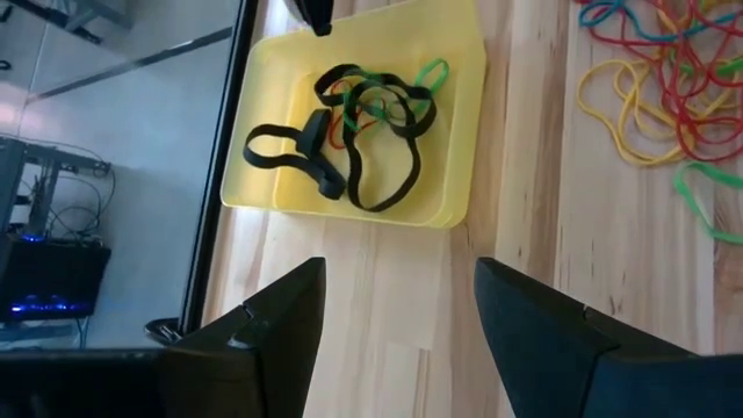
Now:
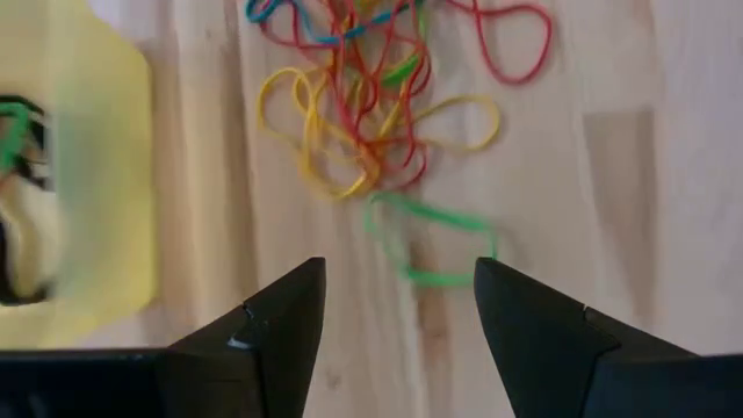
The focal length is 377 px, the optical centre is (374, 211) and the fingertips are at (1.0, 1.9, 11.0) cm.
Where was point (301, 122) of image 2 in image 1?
[619, 102]
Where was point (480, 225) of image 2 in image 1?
out of view
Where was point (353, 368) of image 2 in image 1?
[635, 302]
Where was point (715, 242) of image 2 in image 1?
out of view
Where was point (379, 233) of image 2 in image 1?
[683, 195]
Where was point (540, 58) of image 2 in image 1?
out of view
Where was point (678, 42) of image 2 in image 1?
out of view
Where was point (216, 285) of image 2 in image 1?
[517, 221]
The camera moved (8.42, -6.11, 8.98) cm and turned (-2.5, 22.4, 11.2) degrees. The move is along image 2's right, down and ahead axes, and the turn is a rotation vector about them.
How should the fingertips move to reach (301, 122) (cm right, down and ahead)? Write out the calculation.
Match in image 1: (619, 102)
Lens distortion: small
Without the rotation = (619, 102) rotated by (2.5, -22.4, -11.2) degrees = (425, 74)
Disparity in x = 425 - 301 = 124 px
Pixels from centre = 425 - 374 = 51 px
Depth = (focal length · move right - pixels from centre · move ahead) / disparity = (377 · 8.42 - 51 · 8.98) / 124 = (3174.34 - 457.98) / 124 = 2716.36 / 124 = 21.9 cm
Right of the camera = (x - centre x) · depth / focal length = (301 - 374) · 21.9 / 377 = -4.2 cm
Down from the camera = (y - centre y) · depth / focal length = (122 - 211) · 21.9 / 377 = -5.2 cm
Offset = (right, down, depth) - fingertips = (-4.2, -5.2, 21.9) - (1.0, 1.9, 11.0) = (-5.2, -7.1, 10.9) cm
If I closed now, would that point be between the fingertips? no
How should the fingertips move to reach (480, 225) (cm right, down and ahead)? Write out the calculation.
Match in image 1: out of view, so can't triangulate
Depth ≈ 19.1 cm
Right of the camera = (x - centre x) · depth / focal length = (480 - 374) · 19.1 / 377 = 5.4 cm
Down from the camera = (y - centre y) · depth / focal length = (225 - 211) · 19.1 / 377 = 0.7 cm
Offset = (right, down, depth) - fingertips = (5.4, 0.7, 19.1) - (1.0, 1.9, 11.0) = (4.4, -1.2, 8.1) cm
If I closed now, would that point be between the fingertips? no
